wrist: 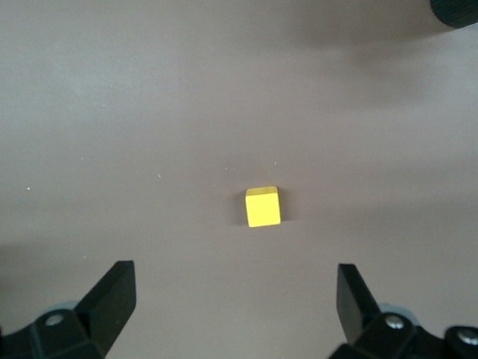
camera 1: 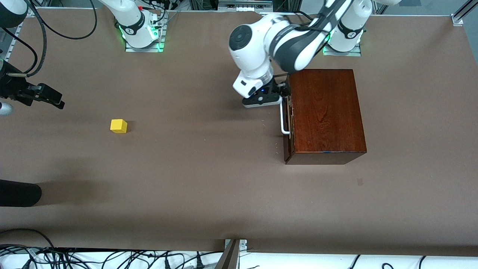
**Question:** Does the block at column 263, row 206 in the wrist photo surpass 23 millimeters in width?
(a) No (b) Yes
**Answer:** b

